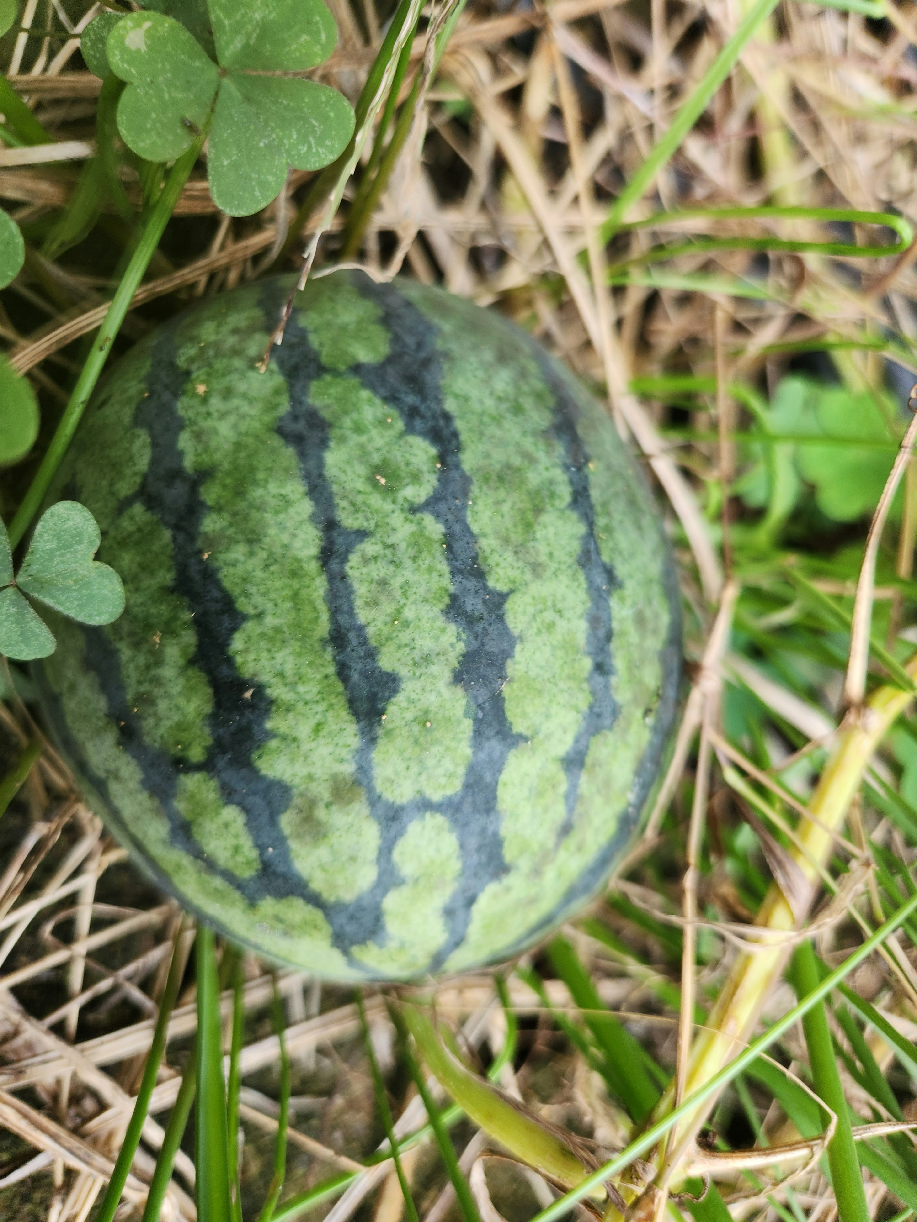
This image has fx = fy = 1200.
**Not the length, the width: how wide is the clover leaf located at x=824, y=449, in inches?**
About 1.0 in

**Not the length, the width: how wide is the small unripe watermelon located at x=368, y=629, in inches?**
About 3.1 in

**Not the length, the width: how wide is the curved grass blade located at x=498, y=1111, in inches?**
About 0.2 in

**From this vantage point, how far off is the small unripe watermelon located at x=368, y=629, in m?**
About 0.129 m

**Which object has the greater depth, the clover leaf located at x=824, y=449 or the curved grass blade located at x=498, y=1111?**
The clover leaf

